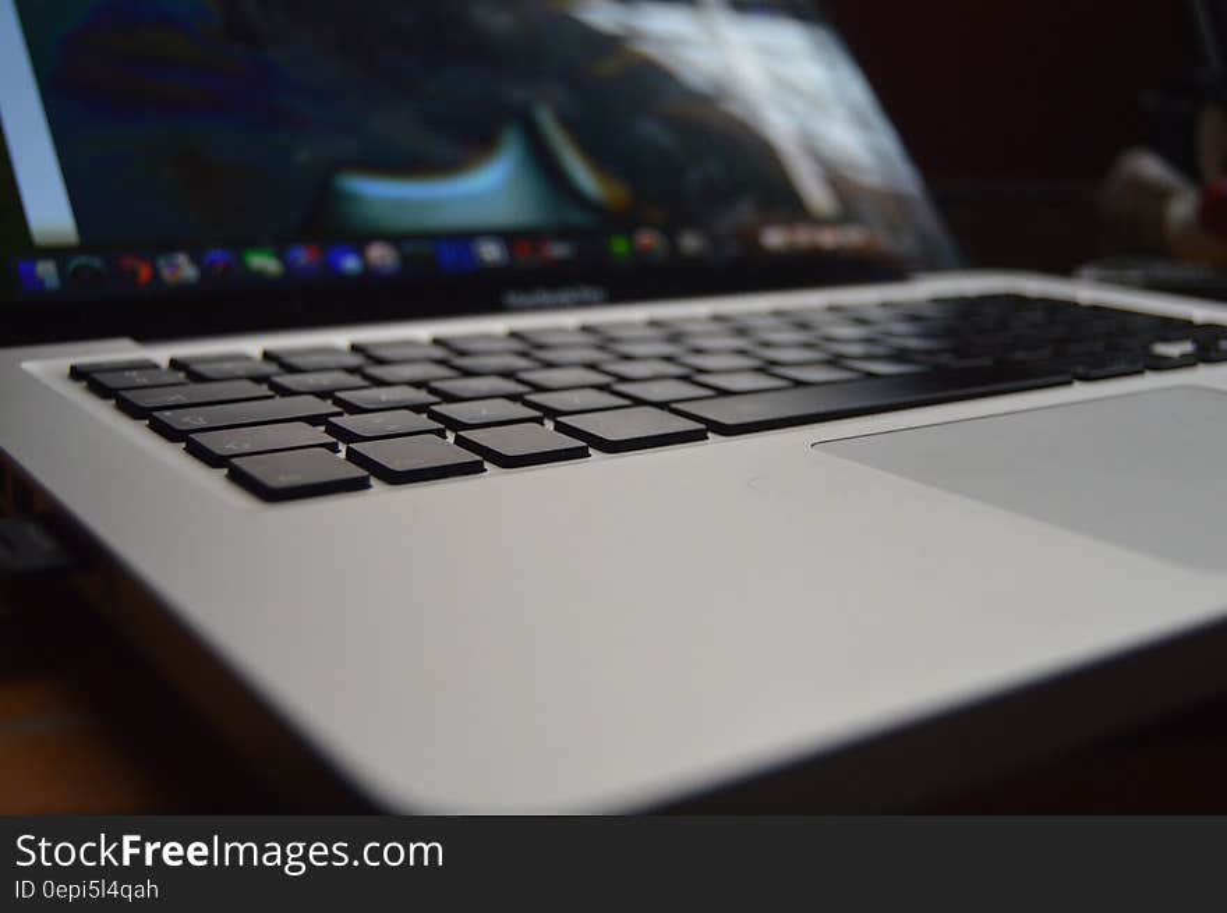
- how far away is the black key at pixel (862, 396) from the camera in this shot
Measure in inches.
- 13.1 in from the camera.
